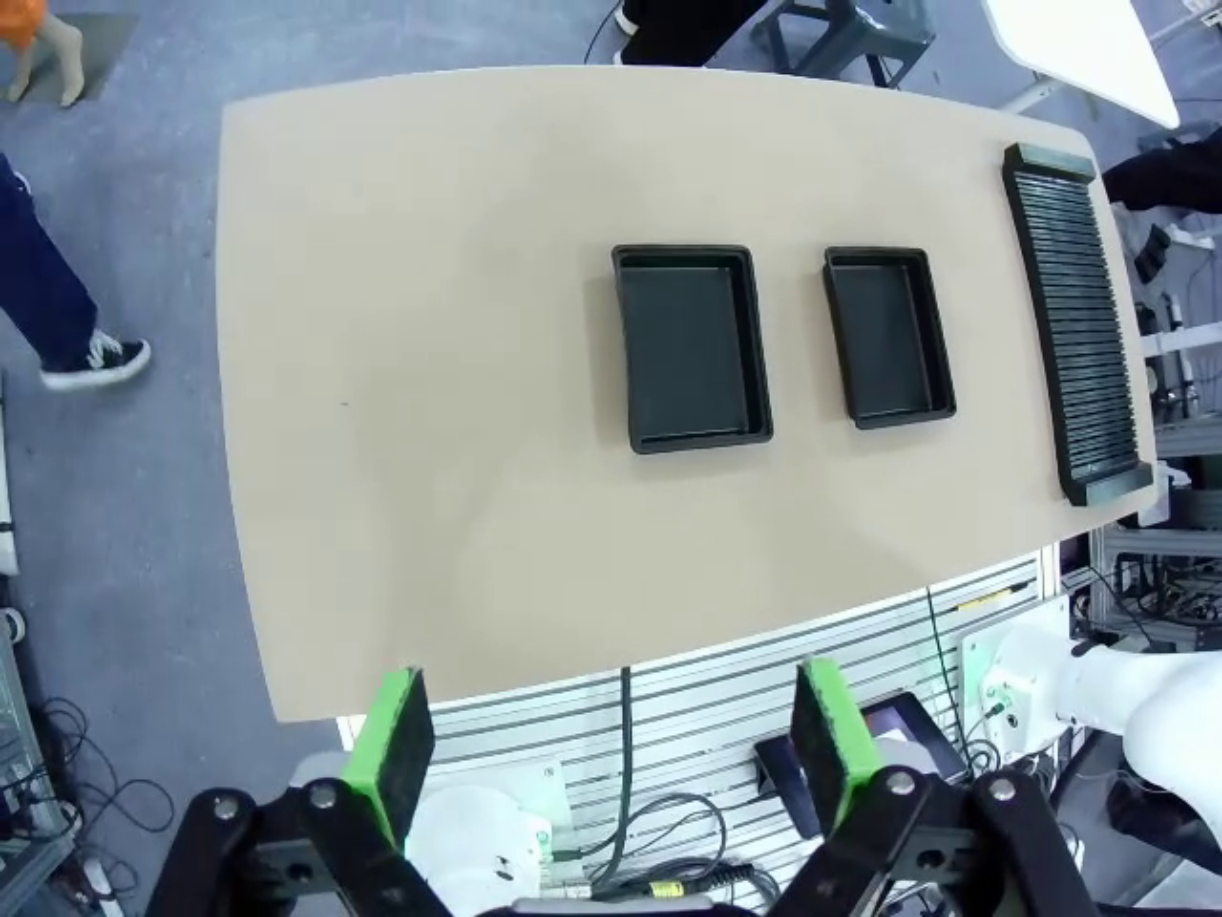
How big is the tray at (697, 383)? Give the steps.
Real size: about 18.9 cm
Edges: (684, 247), (702, 447)
Size in pixels = sqrt((702 - 684)^2 + (447 - 247)^2) = 201 px
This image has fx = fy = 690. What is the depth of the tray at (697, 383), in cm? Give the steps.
Distance = focal length * real size / size in pixels = 690 * 18.9 / 201 = 64.9 cm
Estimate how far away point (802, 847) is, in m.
0.82
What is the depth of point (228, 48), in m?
1.30
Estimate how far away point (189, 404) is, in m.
1.30
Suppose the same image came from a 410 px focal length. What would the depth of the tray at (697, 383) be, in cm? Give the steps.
Distance = focal length * real size / size in pixels = 410 * 18.9 / 201 = 38.6 cm
